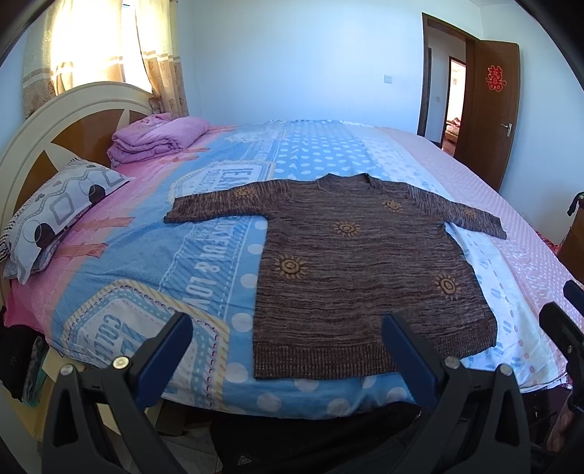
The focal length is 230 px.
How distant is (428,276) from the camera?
33.5 cm

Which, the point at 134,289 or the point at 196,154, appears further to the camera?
the point at 196,154

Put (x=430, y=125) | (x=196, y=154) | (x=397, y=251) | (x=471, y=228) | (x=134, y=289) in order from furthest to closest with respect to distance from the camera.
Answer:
(x=430, y=125) → (x=196, y=154) → (x=471, y=228) → (x=397, y=251) → (x=134, y=289)

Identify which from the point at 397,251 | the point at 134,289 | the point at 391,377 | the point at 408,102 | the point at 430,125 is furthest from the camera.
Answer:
the point at 430,125

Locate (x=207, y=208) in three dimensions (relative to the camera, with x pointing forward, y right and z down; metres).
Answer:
(0.513, -0.201, -0.069)

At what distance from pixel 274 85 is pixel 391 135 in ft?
4.79

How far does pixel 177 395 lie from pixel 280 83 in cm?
250.5

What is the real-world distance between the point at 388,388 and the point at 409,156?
947 mm

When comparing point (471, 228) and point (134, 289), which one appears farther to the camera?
point (471, 228)

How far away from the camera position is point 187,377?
0.22 meters

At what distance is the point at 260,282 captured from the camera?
0.34 m

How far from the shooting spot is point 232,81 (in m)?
1.92

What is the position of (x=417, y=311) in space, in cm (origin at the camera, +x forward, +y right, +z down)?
(28.8, 18.9, 10.9)

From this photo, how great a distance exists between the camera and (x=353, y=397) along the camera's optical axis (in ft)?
0.73

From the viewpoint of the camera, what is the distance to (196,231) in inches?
17.52

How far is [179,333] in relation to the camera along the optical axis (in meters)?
0.09

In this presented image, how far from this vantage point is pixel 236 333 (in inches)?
10.97

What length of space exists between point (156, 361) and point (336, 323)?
0.852 ft

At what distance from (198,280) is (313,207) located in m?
0.30

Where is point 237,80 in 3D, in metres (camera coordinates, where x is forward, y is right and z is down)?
(1.917, -0.551, -1.657)

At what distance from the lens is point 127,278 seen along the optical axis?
1.072 ft

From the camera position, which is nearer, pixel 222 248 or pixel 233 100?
pixel 222 248

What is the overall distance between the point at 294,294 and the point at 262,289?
4.8 cm
